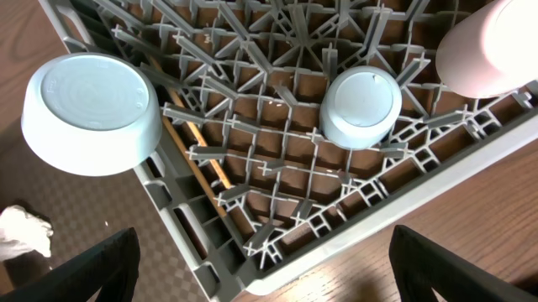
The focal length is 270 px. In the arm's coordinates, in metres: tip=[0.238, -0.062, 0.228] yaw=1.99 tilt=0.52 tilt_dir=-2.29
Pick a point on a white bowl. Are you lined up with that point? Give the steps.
White bowl: at (92, 126)
Going straight down, the gripper lands at: (313, 188)
Offset right in the picture ≈ -0.167 m
Offset up in the picture ≈ 0.059 m
Picture right, in the arm's axes = (cos(yaw), sin(yaw)) = (cos(1.99), sin(1.99)) = (-0.407, 0.913)
Picture up, in the arm's axes = (-sin(yaw), cos(yaw)) = (-0.913, -0.407)
Move = offset right × picture right + offset up × picture up = -0.167 × (-0.407, 0.913) + 0.059 × (-0.913, -0.407) = (0.014, -0.176) m
Target = tip + move = (0.238, -0.062) + (0.014, -0.176) = (0.252, -0.238) m
Length of the move = √(0.014² + (-0.176)²) = 0.177 m
Lined up (within 0.02 m)? 0.177 ≥ 0.02, so no
